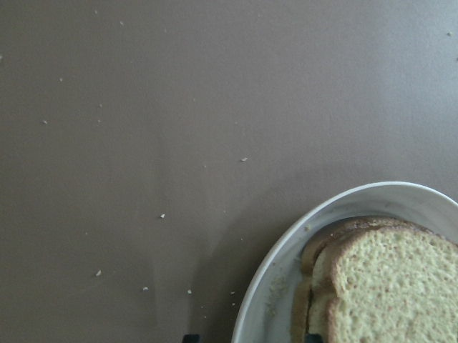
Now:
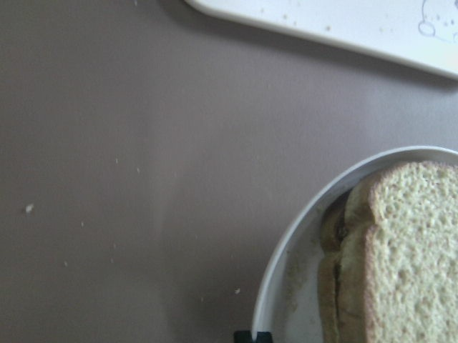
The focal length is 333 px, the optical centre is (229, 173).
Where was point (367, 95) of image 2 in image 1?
out of view
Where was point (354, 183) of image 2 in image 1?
moved
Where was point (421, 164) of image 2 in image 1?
moved
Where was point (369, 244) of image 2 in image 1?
moved
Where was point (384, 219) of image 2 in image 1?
moved
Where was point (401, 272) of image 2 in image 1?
moved
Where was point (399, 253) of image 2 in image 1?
moved
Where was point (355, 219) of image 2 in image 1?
moved
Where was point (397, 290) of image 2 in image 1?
out of view
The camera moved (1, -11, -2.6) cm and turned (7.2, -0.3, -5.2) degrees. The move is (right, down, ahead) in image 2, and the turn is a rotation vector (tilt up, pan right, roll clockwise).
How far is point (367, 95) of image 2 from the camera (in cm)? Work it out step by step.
In image 1: out of view, so can't triangulate
Depth ≈ 28.6 cm
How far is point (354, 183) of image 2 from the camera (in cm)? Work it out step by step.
In image 1: it moved, so can't triangulate
Depth ≈ 17.9 cm
